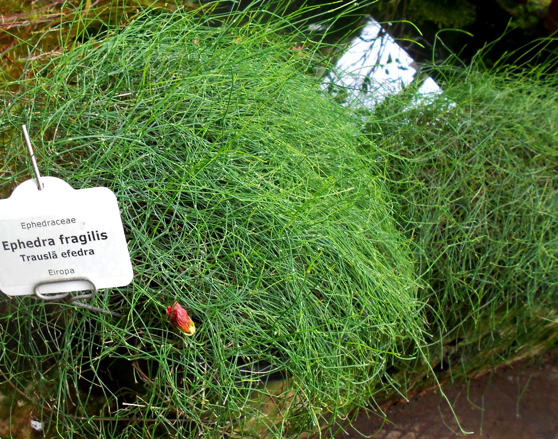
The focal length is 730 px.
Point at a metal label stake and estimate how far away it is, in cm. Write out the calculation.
Position in the image: (61, 281)
Edge pixels: (21, 127), (78, 306)
Size in pixels = √((78 - 21)² + (306 - 127)²) = 188 px
Physical size ≈ 11.0 cm
Depth = focal length · physical size / size in pixels = 730 · 11.0 / 188 = 42.7 cm
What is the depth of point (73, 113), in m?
0.472
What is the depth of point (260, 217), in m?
0.490
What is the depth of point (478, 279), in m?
0.626
